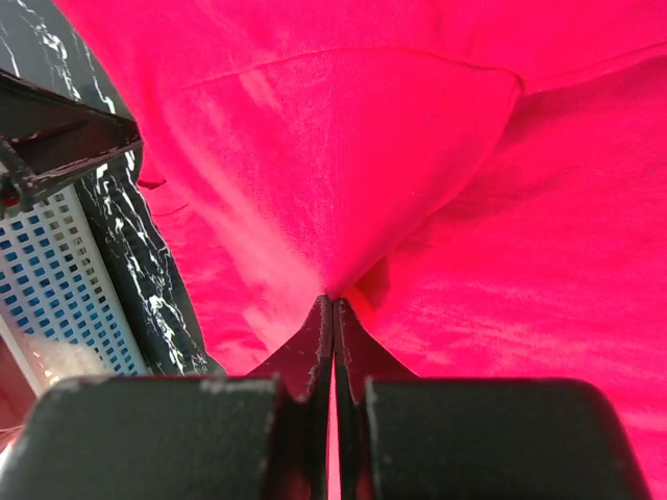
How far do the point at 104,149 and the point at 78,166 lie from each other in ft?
0.066

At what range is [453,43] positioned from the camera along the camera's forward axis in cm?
13.7

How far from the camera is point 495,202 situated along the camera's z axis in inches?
6.01

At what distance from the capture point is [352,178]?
0.565ft

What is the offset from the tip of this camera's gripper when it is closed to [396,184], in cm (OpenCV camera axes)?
(2.5, -4.7, 1.5)

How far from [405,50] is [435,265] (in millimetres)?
86

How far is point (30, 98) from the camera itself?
22.6 centimetres

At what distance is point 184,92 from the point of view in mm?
214

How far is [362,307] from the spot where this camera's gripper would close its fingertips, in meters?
0.065

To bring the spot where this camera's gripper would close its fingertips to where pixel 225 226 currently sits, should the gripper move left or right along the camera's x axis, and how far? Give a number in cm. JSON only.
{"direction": "left", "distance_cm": 6.3}

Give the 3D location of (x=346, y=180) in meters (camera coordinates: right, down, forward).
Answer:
(0.004, -0.031, 0.174)

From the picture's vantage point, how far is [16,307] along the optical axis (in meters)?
0.324

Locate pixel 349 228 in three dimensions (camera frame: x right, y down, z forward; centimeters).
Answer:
(0.5, -1.1, 17.9)

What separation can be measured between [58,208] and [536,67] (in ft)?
1.266

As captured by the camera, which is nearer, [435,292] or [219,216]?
[435,292]

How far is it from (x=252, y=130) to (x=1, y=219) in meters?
0.151

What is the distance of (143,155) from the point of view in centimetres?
28.3

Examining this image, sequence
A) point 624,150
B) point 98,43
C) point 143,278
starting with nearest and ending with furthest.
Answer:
1. point 624,150
2. point 98,43
3. point 143,278

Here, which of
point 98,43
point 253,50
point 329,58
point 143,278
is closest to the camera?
point 329,58

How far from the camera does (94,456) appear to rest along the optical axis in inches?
1.21

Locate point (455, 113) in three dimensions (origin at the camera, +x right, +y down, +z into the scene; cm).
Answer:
(4.2, -5.0, 14.4)

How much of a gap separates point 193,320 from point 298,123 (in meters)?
0.229

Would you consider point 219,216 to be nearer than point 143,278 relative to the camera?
Yes

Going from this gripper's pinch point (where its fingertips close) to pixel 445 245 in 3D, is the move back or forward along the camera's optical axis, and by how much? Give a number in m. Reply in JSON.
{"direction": "forward", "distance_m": 0.022}

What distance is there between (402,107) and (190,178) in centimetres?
13.6

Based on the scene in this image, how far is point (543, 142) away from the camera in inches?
5.30

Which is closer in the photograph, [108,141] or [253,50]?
[253,50]
